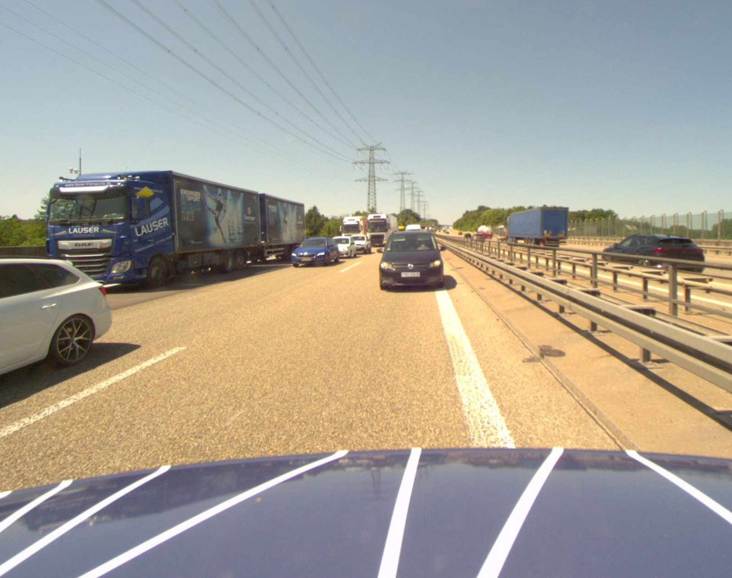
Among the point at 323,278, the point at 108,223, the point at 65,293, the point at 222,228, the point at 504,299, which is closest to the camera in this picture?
the point at 65,293

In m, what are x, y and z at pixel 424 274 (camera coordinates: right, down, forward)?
(1.54, -0.37, 10.61)

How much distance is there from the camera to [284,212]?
26.3 meters

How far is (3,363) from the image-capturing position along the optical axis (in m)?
5.00

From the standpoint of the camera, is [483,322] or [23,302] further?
[483,322]

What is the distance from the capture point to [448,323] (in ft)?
25.1

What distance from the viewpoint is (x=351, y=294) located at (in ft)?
38.9

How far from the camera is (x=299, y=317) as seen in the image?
9.06 meters

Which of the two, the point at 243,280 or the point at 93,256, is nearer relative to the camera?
the point at 93,256

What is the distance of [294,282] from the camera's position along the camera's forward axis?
50.8ft

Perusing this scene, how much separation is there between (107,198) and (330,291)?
7043 mm

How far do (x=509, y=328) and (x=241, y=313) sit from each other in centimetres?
602

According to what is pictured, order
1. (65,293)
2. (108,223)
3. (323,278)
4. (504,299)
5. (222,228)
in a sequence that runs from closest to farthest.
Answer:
(65,293) < (504,299) < (108,223) < (323,278) < (222,228)

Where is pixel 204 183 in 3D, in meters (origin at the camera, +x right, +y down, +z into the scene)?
(-6.26, -4.24, 17.09)

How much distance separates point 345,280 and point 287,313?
19.6ft

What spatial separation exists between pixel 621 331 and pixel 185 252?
15046 mm

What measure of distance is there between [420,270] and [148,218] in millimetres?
8935

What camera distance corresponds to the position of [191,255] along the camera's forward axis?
59.0 ft

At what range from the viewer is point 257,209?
22.3 metres

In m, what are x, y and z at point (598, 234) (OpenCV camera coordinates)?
(31.93, -7.35, 53.15)

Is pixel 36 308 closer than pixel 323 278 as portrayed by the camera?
Yes

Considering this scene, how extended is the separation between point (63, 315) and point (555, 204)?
34.8m

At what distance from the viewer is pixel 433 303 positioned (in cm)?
969
